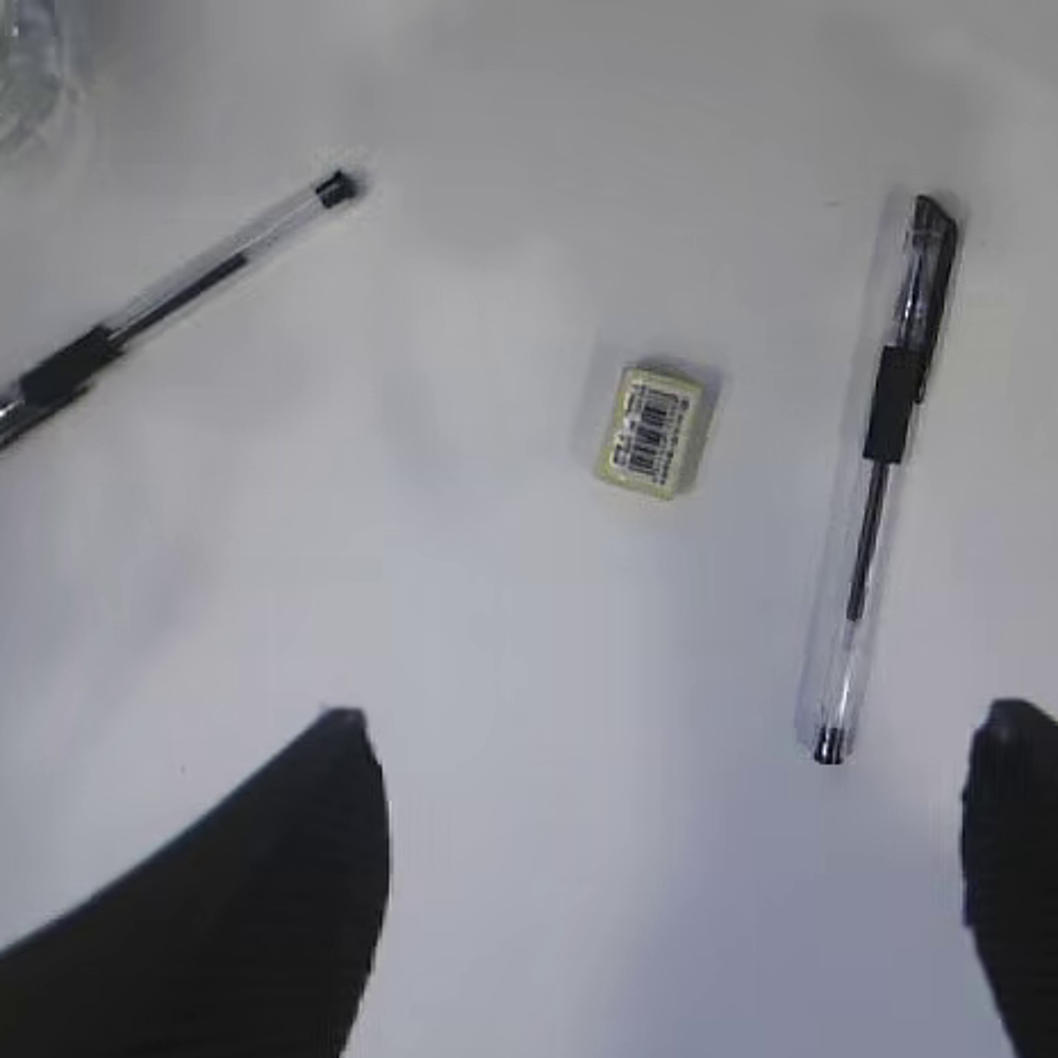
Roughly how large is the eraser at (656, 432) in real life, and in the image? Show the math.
Actual size ≈ 3.5 cm
Endpoints: (640, 491), (674, 369)
Size in the image = sqrt((674 - 640)^2 + (491 - 369)^2) = 127 px
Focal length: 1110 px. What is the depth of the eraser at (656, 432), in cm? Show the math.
Distance = focal length * actual size / size in the image = 1110 * 3.5 / 127 = 30.6 cm
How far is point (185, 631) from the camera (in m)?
0.333
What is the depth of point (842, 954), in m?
0.311
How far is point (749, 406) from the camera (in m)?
0.303
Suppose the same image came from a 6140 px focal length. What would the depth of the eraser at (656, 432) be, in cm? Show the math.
Distance = focal length * actual size / size in the image = 6140 * 3.5 / 127 = 169.2 cm
